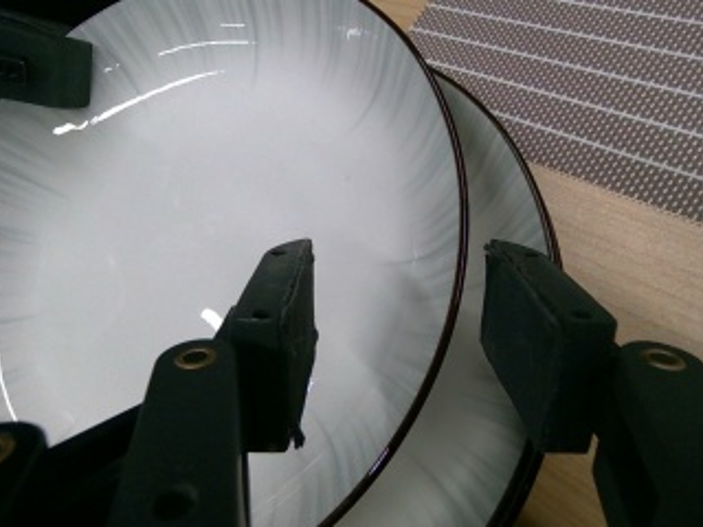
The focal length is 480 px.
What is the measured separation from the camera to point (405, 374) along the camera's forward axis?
11.6 cm

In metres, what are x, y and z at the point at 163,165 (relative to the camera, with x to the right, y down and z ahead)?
(-0.073, -0.038, 0.188)

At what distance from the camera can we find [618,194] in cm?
13.8

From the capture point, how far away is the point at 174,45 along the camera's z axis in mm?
175

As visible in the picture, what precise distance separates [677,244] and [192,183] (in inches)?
6.43

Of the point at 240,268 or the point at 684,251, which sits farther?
the point at 240,268

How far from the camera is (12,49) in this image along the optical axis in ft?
0.499

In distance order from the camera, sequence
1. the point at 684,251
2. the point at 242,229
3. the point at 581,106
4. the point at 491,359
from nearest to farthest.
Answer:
the point at 491,359, the point at 684,251, the point at 581,106, the point at 242,229

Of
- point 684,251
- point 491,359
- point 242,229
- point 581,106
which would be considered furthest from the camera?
point 242,229

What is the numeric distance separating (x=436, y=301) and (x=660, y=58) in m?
0.112

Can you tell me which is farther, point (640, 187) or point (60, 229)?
point (60, 229)

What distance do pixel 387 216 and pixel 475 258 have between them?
0.103 ft

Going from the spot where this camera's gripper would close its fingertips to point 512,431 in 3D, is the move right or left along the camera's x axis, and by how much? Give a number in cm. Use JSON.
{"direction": "right", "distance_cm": 2.2}

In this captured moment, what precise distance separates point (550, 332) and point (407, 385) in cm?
4.8

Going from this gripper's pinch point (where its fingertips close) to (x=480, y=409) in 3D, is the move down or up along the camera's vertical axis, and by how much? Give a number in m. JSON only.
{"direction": "down", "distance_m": 0.025}

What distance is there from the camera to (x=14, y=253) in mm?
187

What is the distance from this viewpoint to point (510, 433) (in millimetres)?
98

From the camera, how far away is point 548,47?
167 millimetres

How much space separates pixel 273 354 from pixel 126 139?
0.493 ft

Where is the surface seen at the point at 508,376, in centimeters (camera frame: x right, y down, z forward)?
(2.9, 2.1, 8.8)

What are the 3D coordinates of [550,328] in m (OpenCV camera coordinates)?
(0.031, 0.010, 0.073)

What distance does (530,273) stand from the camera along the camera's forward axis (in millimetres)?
85

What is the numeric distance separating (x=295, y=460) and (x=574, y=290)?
8.9cm

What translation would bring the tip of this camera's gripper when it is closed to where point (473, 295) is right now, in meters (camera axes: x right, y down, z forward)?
(0.019, 0.001, 0.004)

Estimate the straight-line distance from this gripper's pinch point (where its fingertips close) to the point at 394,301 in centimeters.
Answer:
2.0

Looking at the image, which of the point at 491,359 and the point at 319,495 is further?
the point at 319,495

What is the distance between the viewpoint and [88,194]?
0.191 m
